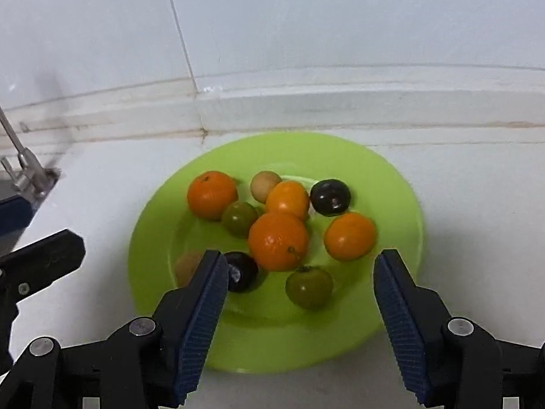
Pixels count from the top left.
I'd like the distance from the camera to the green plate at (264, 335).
About 20.0 cm.

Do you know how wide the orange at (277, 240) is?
About 4.0 cm.

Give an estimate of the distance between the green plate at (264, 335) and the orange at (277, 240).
About 6.1 cm.

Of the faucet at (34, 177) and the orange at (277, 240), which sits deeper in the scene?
The faucet.

